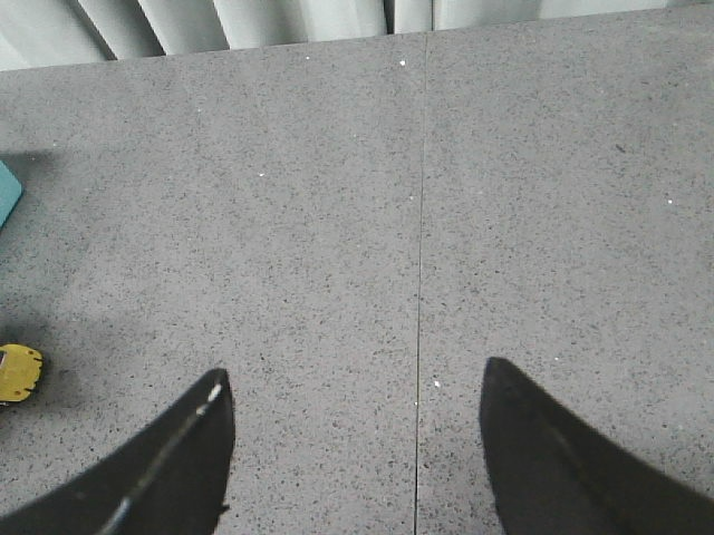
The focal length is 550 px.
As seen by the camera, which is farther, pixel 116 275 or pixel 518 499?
pixel 116 275

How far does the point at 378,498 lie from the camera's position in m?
0.350

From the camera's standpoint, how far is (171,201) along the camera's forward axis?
52.7 centimetres

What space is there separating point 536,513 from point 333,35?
2.031 ft

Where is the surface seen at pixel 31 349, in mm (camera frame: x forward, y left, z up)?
(439, 255, -75)

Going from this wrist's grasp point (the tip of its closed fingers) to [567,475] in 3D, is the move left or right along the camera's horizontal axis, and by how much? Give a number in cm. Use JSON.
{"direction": "right", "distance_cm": 2.5}

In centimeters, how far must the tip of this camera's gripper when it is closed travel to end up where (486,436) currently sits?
2.5

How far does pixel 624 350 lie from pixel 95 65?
652mm

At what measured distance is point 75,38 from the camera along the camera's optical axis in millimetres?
661

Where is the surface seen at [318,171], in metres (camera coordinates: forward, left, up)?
(0.517, 0.033, 0.079)

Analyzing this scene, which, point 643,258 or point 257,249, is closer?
point 643,258

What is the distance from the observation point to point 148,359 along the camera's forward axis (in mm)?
434

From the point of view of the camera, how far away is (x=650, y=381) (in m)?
0.362

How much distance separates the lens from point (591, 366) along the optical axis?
374mm

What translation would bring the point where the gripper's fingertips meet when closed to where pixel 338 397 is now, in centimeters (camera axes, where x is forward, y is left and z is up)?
(27.4, 1.4, -7.0)

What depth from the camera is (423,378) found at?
38.8 centimetres

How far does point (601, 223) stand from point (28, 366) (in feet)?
1.509

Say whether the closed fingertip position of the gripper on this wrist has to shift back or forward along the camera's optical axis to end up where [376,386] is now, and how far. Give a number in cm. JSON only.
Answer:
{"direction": "forward", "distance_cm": 27.4}

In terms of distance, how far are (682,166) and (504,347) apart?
219 millimetres

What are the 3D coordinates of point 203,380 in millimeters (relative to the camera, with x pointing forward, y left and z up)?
(103, 28, -23)

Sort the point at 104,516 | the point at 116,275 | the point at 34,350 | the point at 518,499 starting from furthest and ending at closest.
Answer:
the point at 116,275, the point at 34,350, the point at 518,499, the point at 104,516

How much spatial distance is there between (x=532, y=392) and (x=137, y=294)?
1.420ft

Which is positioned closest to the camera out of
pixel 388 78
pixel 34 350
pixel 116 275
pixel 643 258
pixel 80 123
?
pixel 643 258

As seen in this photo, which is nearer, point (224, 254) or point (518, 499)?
point (518, 499)

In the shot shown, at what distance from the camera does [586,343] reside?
1.256 feet

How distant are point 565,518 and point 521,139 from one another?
461 millimetres

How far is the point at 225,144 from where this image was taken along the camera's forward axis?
55.9cm
